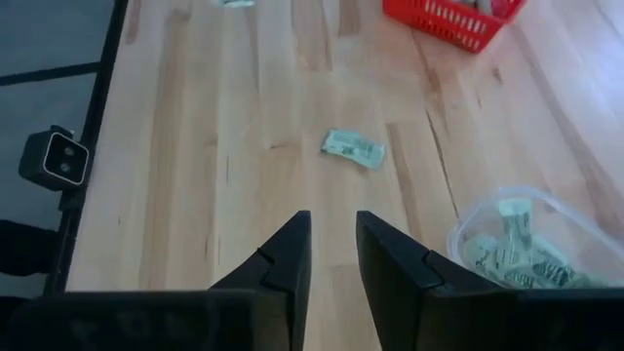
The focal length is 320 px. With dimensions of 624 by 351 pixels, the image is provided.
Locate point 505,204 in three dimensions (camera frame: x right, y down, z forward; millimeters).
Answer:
(150, 23, 242)

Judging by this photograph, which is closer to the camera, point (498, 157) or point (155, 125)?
point (498, 157)

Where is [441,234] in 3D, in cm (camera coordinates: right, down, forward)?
(11.5, 5.3, 27.6)

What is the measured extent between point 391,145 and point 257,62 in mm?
187

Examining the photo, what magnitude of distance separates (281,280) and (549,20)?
454 mm

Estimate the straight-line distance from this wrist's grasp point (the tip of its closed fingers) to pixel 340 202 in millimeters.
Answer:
189

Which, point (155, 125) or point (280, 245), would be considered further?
point (155, 125)

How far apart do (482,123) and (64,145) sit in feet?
1.356

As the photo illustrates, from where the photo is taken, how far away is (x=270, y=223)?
0.971 ft

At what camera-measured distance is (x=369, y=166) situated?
30.4 centimetres

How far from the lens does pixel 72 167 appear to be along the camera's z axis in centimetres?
31.3

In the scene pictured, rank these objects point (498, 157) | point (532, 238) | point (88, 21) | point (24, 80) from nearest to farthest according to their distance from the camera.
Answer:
point (532, 238)
point (498, 157)
point (24, 80)
point (88, 21)

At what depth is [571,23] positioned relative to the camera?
0.355 meters

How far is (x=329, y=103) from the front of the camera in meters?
0.344

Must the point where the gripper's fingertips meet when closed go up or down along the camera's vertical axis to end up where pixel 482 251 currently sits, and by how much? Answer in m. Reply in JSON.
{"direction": "down", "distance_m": 0.044}

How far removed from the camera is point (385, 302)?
0.264ft

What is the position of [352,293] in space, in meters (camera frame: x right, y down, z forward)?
(0.035, 0.100, 0.264)

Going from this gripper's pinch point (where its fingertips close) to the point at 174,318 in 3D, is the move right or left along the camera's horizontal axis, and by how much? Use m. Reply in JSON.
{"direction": "left", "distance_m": 0.025}

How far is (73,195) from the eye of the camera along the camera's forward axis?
325mm

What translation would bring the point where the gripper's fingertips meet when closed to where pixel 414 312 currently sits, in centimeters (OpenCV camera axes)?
(1.1, 1.0, -4.4)

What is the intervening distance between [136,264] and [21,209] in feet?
4.568

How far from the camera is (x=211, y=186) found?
31.8cm

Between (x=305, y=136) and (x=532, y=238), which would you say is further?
(x=305, y=136)

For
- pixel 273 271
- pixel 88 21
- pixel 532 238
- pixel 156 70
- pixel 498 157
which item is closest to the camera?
pixel 273 271

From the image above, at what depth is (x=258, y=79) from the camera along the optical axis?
1.205ft

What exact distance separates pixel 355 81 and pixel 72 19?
2.080 m

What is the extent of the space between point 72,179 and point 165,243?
116mm
